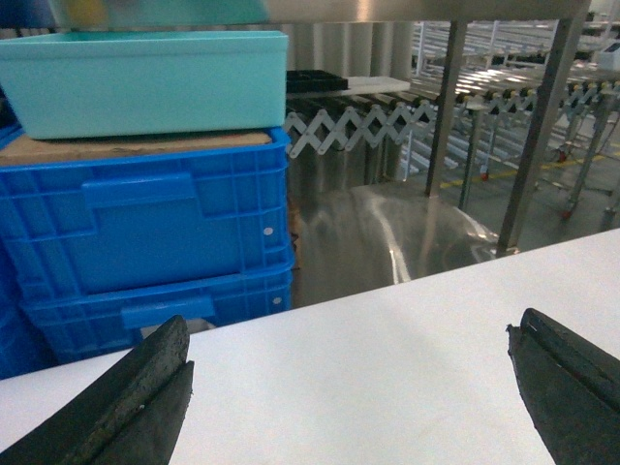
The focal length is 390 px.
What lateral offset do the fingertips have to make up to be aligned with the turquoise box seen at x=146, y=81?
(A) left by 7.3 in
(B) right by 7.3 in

A

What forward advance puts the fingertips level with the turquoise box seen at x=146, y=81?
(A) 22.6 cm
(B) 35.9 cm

B

